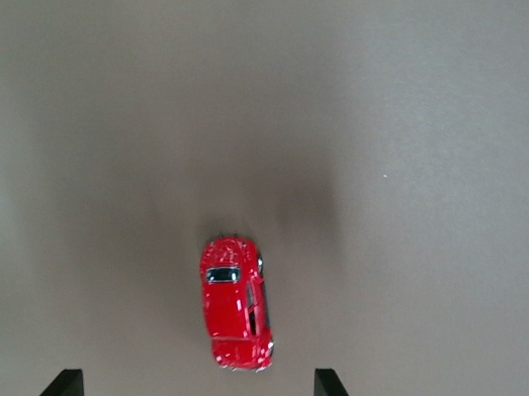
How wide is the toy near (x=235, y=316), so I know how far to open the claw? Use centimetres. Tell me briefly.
Looks like 3.7 centimeters.
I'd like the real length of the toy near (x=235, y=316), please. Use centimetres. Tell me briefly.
Estimated 8.5 centimeters.
